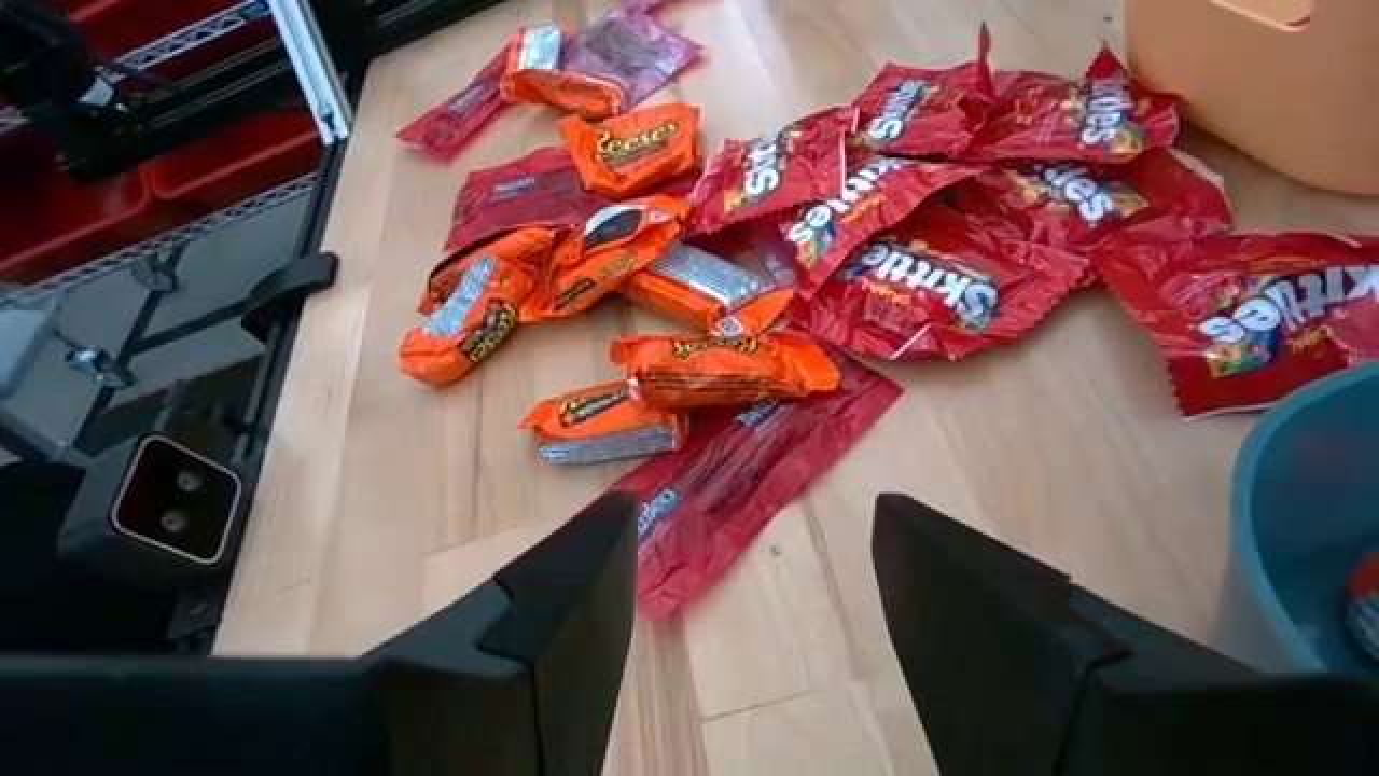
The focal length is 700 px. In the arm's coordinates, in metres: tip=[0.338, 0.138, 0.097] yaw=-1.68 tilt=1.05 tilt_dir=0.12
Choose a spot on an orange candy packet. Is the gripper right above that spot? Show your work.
Orange candy packet: pixel (686, 369)
Where the gripper would land: (874, 679)
Error right in the picture ~ -0.041 m
Error up in the picture ~ 0.093 m
Picture right, in the arm's axes = (cos(yaw), sin(yaw)) = (cos(-1.68), sin(-1.68)) = (-0.109, -0.994)
Picture up, in the arm's axes = (-sin(yaw), cos(yaw)) = (0.994, -0.109)
Move = error right * picture right + error up * picture up = -0.041 * (-0.109, -0.994) + 0.093 * (0.994, -0.109) = (0.097, 0.031) m
Target = tip + move = (0.338, 0.138) + (0.097, 0.031) = (0.435, 0.169) m
Distance to move = sqrt(0.097**2 + 0.031**2) = 0.102 m
Lined up (within 0.02 m)? 0.102 >= 0.02, so no
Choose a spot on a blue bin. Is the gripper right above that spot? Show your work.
Blue bin: pixel (1304, 499)
Where the gripper would land: (874, 679)
Error right in the picture ~ 0.096 m
Error up in the picture ~ 0.017 m
Picture right, in the arm's axes = (cos(yaw), sin(yaw)) = (cos(-1.68), sin(-1.68)) = (-0.109, -0.994)
Picture up, in the arm's axes = (-sin(yaw), cos(yaw)) = (0.994, -0.109)
Move = error right * picture right + error up * picture up = 0.096 * (-0.109, -0.994) + 0.017 * (0.994, -0.109) = (0.006, -0.097) m
Target = tip + move = (0.338, 0.138) + (0.006, -0.097) = (0.344, 0.041) m
Distance to move = sqrt(0.006**2 + (-0.097)**2) = 0.097 m
Lined up (within 0.02 m)? 0.097 >= 0.02, so no
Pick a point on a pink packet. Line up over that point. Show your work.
Pink packet: pixel (453, 121)
Where the gripper would land: (874, 679)
Error right in the picture ~ -0.204 m
Error up in the picture ~ 0.347 m
Picture right, in the arm's axes = (cos(yaw), sin(yaw)) = (cos(-1.68), sin(-1.68)) = (-0.109, -0.994)
Picture up, in the arm's axes = (-sin(yaw), cos(yaw)) = (0.994, -0.109)
Move = error right * picture right + error up * picture up = -0.204 * (-0.109, -0.994) + 0.347 * (0.994, -0.109) = (0.367, 0.165) m
Target = tip + move = (0.338, 0.138) + (0.367, 0.165) = (0.705, 0.303) m
Distance to move = sqrt(0.367**2 + 0.165**2) = 0.402 m
Lined up already (within 0.02 m)? 0.402 >= 0.02, so no
